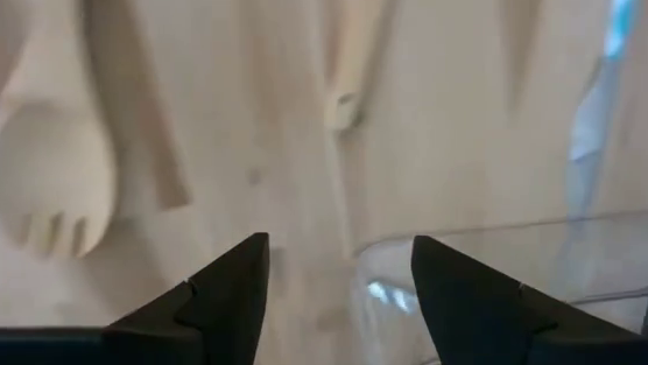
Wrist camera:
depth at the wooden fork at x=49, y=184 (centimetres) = 19.4
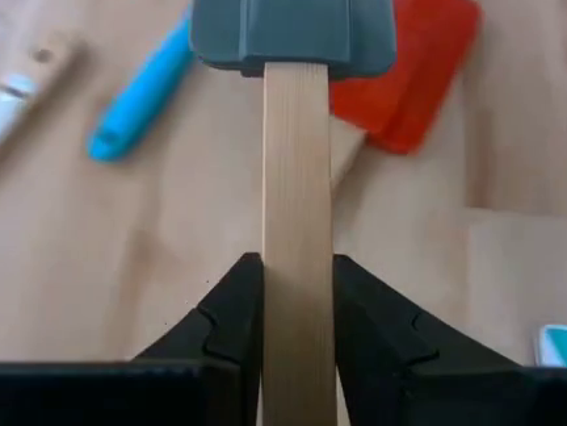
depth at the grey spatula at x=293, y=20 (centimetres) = 12.1
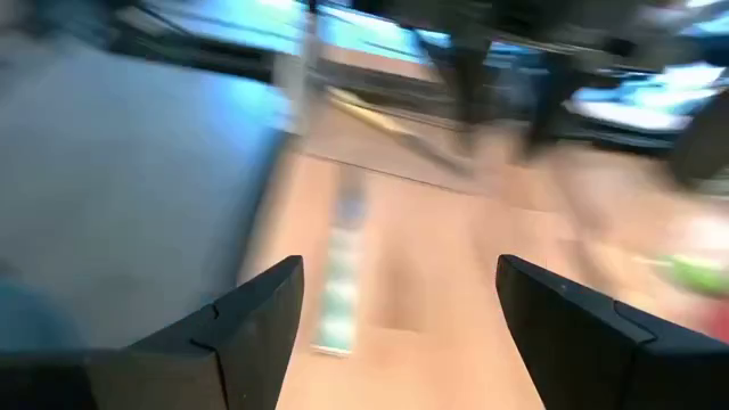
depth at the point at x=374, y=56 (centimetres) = 55.6
